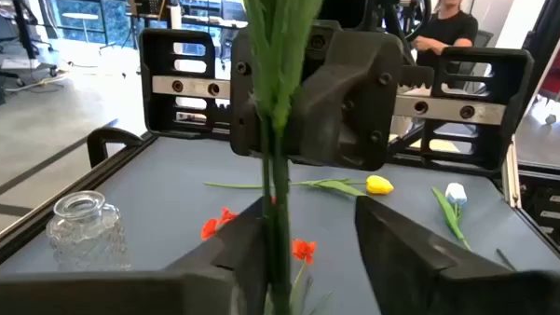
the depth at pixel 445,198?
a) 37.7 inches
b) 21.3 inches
b
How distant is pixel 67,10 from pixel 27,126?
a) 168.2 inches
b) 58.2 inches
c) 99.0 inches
c
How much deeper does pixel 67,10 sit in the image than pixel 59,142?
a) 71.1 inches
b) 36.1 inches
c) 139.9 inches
a
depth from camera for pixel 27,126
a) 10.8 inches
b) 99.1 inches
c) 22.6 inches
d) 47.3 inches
b
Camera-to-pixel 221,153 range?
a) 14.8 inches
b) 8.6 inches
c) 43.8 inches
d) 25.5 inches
d
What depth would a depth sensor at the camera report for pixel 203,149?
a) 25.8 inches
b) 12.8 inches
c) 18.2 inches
a
